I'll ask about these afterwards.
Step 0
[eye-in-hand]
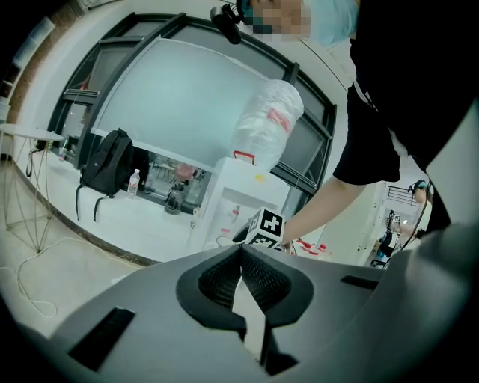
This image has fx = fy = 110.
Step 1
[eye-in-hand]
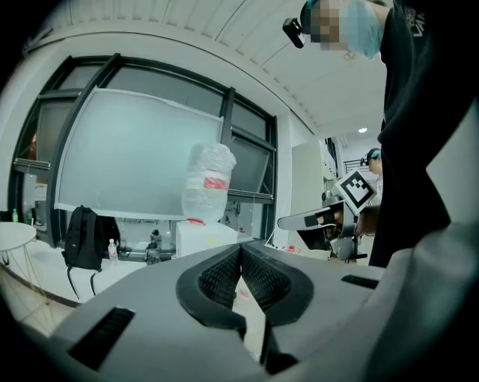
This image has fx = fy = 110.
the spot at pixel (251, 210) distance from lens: 185 cm.
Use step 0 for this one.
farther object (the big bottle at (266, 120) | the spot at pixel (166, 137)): The spot at pixel (166, 137).
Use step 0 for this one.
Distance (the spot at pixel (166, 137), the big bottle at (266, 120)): 91 cm.
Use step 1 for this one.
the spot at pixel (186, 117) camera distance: 113 cm.
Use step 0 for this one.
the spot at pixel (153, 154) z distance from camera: 88 cm.
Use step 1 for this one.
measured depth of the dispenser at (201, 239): 53 cm.
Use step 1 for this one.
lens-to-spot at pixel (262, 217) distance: 190 cm.
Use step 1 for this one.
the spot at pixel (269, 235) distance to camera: 173 cm.
